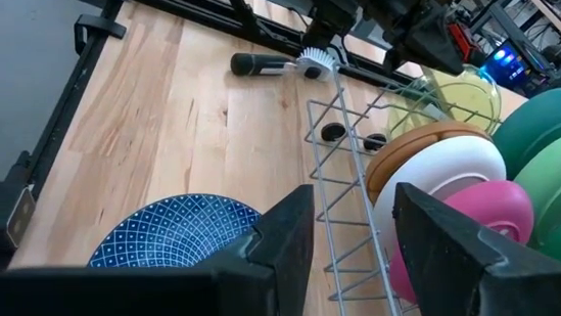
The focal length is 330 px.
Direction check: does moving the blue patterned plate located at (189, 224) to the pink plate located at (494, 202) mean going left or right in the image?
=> right
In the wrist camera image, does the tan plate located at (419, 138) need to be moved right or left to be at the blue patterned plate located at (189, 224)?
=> left
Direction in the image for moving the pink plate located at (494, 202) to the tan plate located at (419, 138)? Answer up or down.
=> up
